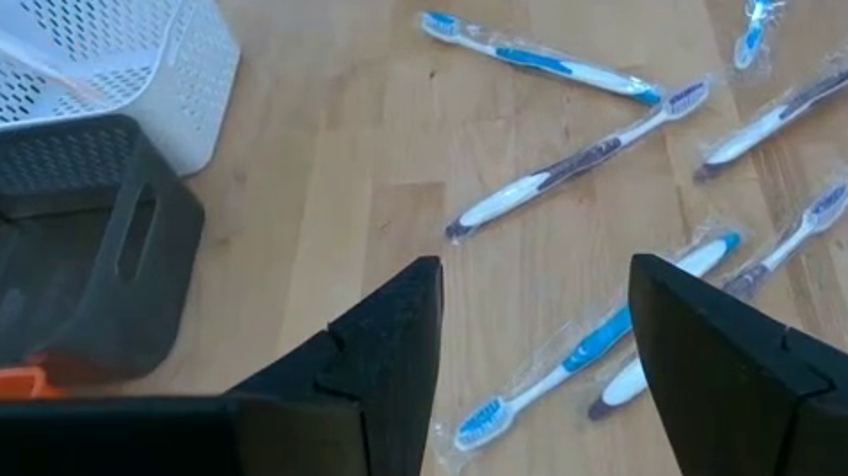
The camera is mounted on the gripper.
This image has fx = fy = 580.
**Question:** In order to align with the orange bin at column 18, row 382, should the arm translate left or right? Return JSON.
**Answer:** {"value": "left"}

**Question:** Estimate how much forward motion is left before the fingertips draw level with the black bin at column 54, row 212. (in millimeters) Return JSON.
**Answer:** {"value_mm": 277}

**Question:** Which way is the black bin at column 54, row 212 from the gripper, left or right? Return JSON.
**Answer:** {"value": "left"}

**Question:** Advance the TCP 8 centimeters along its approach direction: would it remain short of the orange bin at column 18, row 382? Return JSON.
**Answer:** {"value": true}

